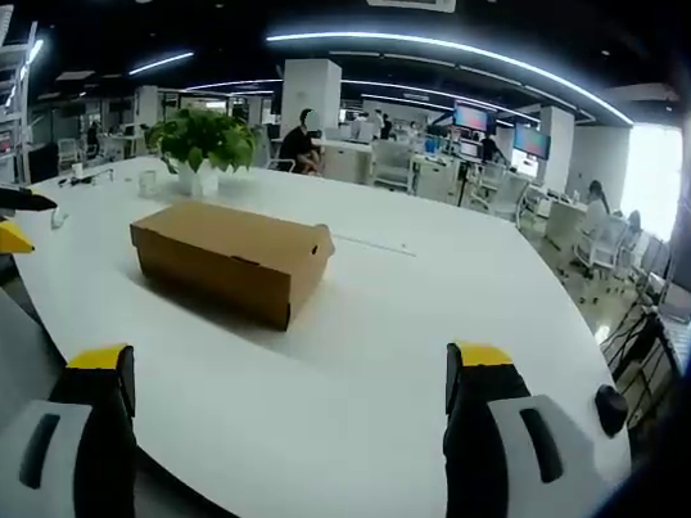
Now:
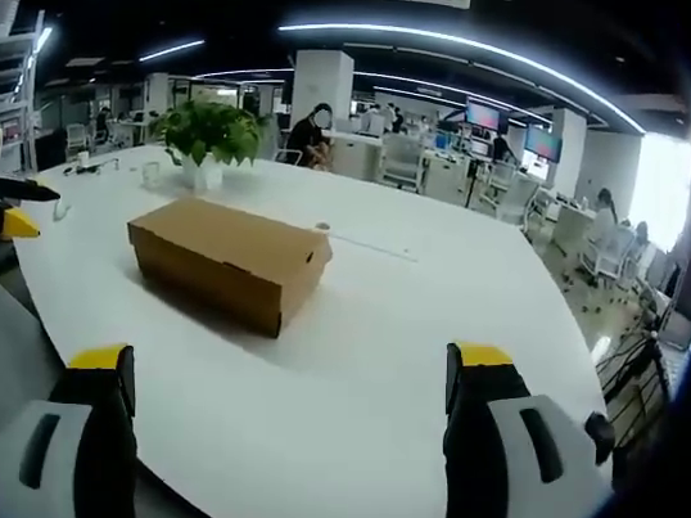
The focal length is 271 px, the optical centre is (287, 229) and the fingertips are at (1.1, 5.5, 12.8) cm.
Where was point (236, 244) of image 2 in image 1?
[242, 240]
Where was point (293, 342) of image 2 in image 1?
[301, 335]
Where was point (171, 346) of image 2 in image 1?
[175, 343]
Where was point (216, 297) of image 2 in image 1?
[222, 293]
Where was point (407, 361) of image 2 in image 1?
[413, 351]
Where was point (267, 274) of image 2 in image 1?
[276, 265]
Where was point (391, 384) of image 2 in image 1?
[399, 373]
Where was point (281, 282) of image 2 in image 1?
[290, 271]
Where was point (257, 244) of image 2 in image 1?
[262, 239]
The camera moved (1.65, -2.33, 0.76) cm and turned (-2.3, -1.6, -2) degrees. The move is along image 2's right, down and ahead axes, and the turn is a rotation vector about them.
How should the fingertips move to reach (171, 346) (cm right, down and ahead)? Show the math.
Same point in image 1: (175, 343)
Lens distortion: too large to triangulate
Depth by eye ≈ 29.8 cm
Right of the camera ≈ -14.7 cm
Down from the camera ≈ 14.8 cm
Offset = (right, down, depth) - fingertips = (-14.7, 14.8, 29.8) - (1.1, 5.5, 12.8) = (-15.8, 9.3, 17.0) cm
Would the fingertips close on that exact spot? no
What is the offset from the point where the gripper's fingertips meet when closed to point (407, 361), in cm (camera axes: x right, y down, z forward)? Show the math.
Same point in image 1: (413, 351)
Lens distortion: too large to triangulate
Depth by eye ≈ 29.9 cm
Right of the camera ≈ 15.7 cm
Down from the camera ≈ 17.3 cm
Offset = (right, down, depth) - fingertips = (15.7, 17.3, 29.9) - (1.1, 5.5, 12.8) = (14.6, 11.8, 17.1) cm
Would the fingertips close on that exact spot? no
